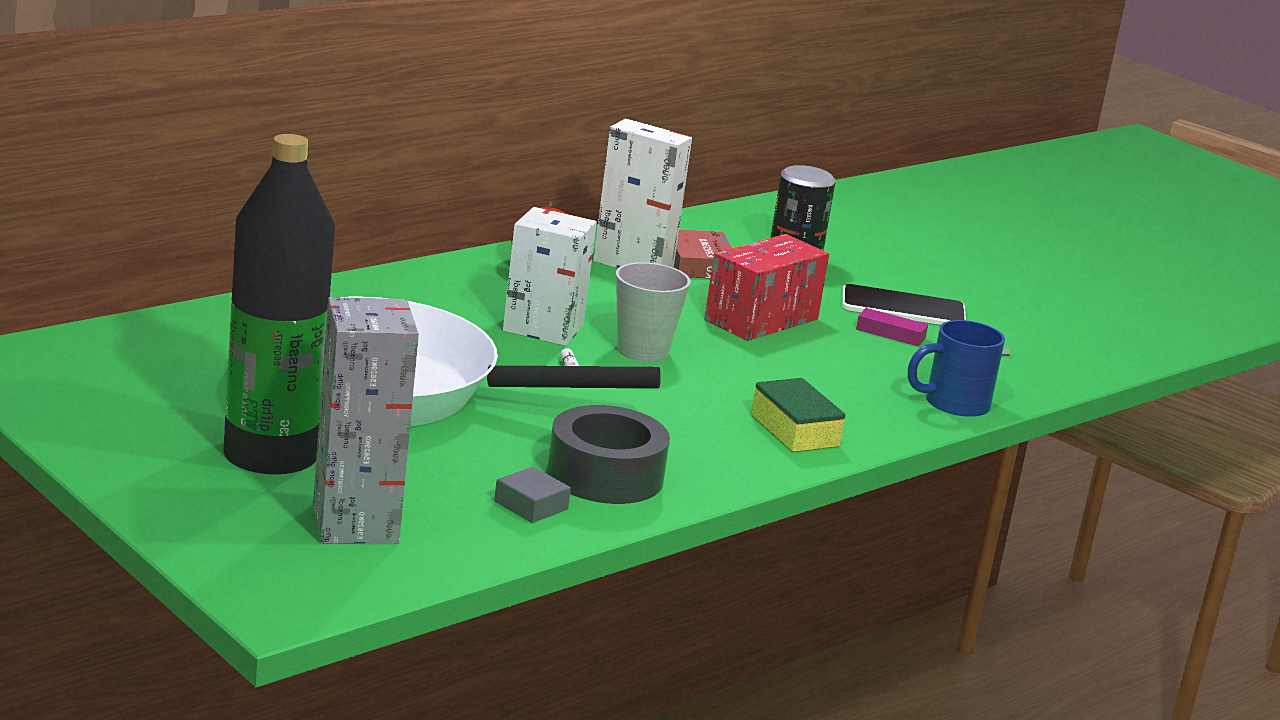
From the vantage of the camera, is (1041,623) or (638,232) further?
(1041,623)

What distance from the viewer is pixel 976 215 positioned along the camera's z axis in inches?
115.54

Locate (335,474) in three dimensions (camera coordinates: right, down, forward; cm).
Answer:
(-26.3, 9.9, 189.7)

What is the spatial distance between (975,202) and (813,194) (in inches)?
18.03

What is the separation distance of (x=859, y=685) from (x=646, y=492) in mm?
1505

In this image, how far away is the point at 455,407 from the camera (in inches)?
85.69

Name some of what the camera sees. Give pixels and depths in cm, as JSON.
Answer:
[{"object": "box", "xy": [766, 286], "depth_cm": 243.7}, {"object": "can", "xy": [804, 204], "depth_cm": 260.4}]

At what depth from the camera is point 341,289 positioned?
2.439 m

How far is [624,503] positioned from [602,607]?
1.114 meters

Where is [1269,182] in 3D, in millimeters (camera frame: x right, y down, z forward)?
(926, -261, 3233)

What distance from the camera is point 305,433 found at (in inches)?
79.84

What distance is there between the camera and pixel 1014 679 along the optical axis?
11.680 feet

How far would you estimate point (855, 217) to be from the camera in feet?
9.407

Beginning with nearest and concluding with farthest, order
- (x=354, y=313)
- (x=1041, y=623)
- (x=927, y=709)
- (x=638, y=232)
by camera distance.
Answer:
1. (x=354, y=313)
2. (x=638, y=232)
3. (x=927, y=709)
4. (x=1041, y=623)

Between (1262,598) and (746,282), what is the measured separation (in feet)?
6.104

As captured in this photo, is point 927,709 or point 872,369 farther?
point 927,709

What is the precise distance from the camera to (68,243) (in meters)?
2.329

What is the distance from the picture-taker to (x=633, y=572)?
124.77 inches
